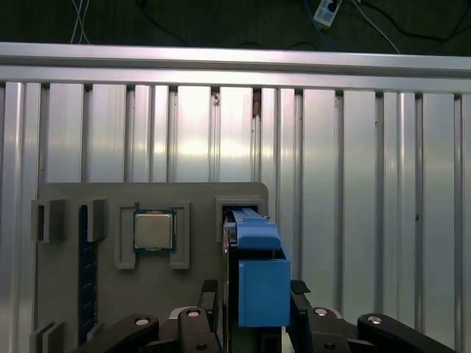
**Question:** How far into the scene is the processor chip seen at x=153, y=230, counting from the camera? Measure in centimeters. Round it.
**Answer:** 25 cm

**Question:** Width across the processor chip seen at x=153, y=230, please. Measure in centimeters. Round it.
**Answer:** 3 cm

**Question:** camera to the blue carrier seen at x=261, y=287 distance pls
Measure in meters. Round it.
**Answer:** 0.11 m

